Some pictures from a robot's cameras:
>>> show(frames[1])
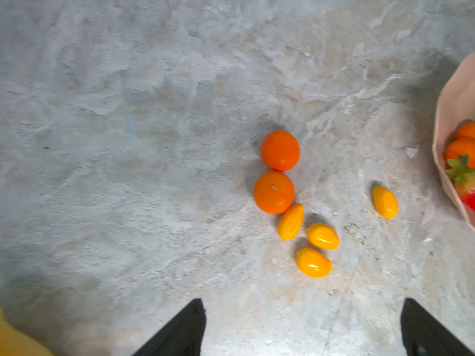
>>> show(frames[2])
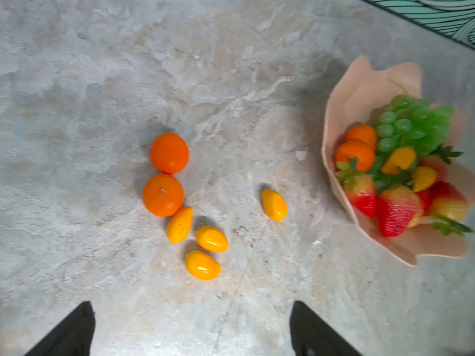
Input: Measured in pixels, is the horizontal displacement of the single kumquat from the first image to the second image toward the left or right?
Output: left
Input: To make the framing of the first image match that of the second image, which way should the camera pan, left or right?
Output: right
